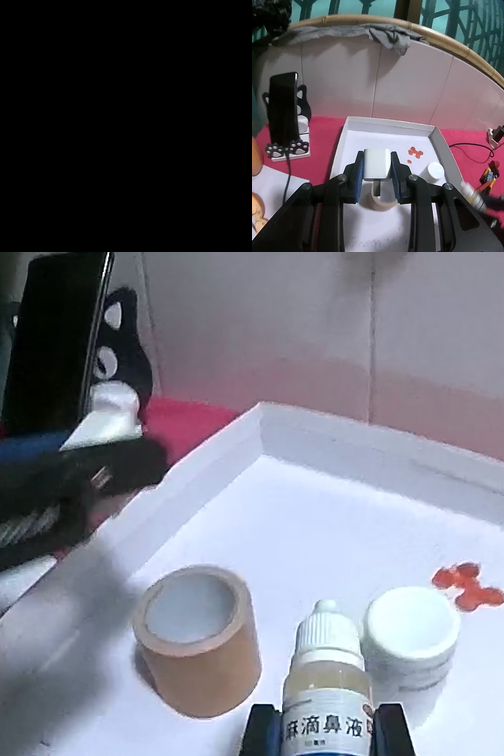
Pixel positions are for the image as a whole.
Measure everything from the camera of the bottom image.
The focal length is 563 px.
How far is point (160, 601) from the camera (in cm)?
23.2
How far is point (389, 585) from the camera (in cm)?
30.4
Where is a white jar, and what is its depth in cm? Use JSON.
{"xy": [413, 642], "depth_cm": 20.1}
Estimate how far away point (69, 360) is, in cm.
34.2
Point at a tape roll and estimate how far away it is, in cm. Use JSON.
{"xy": [199, 638], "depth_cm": 22.4}
